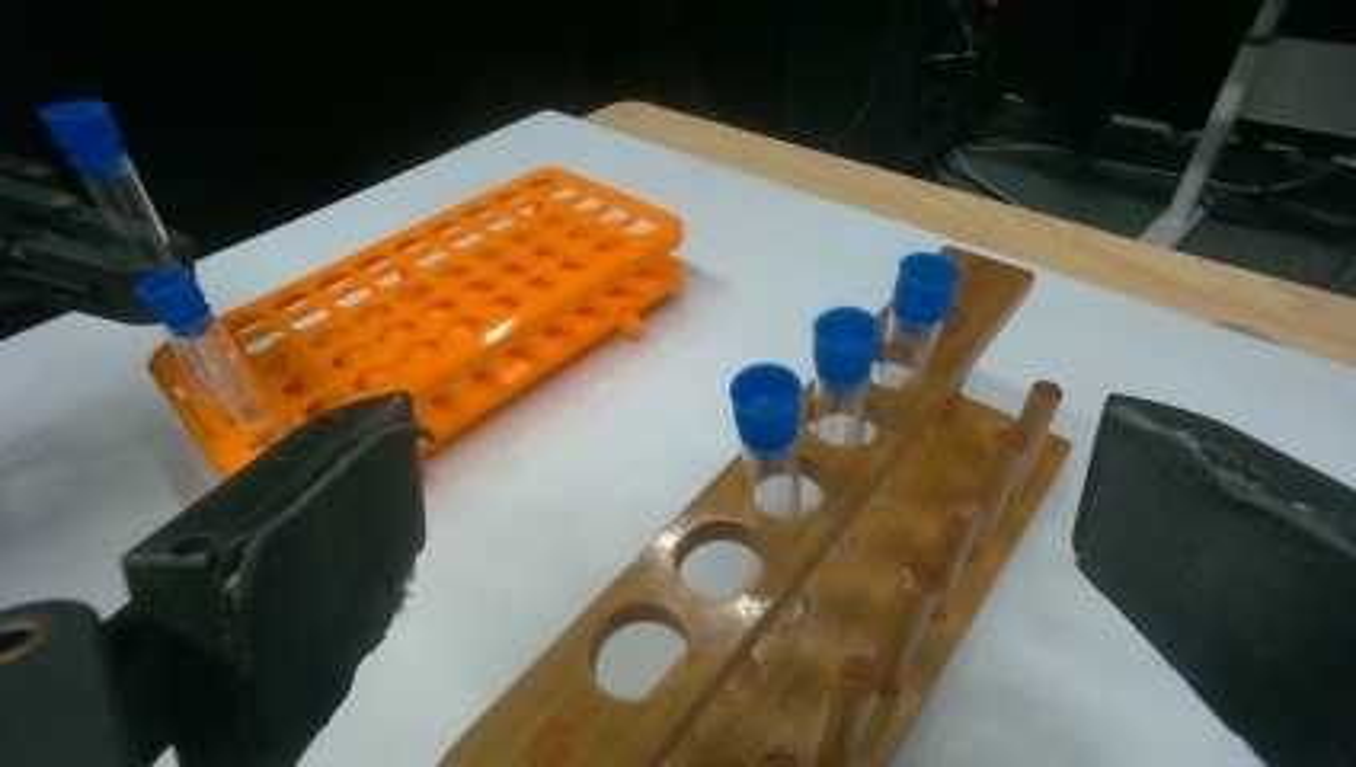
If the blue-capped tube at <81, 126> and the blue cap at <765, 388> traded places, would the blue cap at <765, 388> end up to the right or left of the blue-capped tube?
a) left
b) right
a
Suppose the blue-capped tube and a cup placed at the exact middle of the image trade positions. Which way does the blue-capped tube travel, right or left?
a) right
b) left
a
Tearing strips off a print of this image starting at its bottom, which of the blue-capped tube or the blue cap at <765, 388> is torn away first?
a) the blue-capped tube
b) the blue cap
b
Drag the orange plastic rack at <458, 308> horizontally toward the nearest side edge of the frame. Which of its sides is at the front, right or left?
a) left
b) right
a
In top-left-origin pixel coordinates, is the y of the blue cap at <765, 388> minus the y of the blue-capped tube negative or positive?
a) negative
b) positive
b
